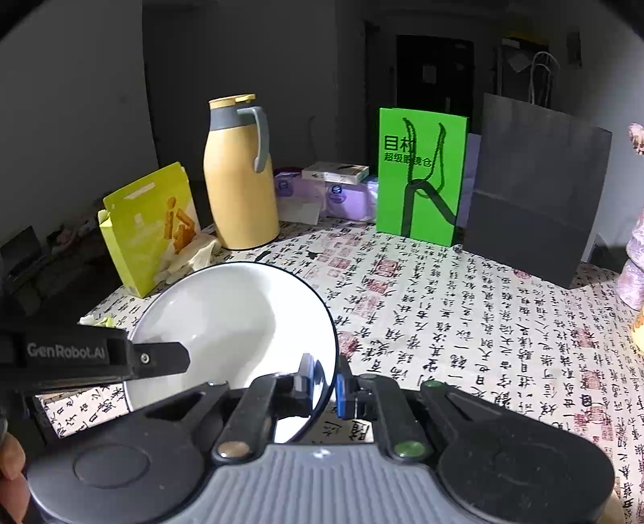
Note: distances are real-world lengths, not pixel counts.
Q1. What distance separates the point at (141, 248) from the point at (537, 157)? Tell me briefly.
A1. About 766 millimetres.

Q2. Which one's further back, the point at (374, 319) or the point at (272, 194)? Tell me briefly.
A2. Farther: the point at (272, 194)

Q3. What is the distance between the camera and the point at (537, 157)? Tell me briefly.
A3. Looks like 410 millimetres.

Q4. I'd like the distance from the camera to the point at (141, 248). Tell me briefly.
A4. 489 millimetres, roughly.

